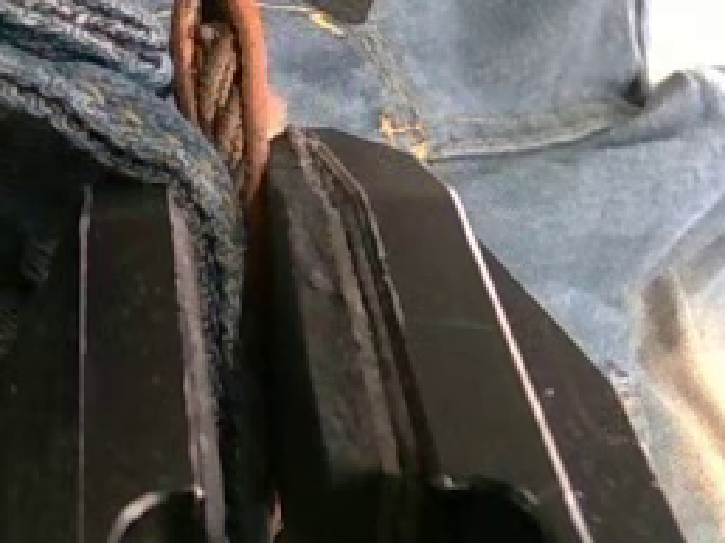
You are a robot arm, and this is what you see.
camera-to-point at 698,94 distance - 32.3cm
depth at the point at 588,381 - 7.1cm
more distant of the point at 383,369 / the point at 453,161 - the point at 453,161
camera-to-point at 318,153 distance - 8.7cm
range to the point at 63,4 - 8.5cm
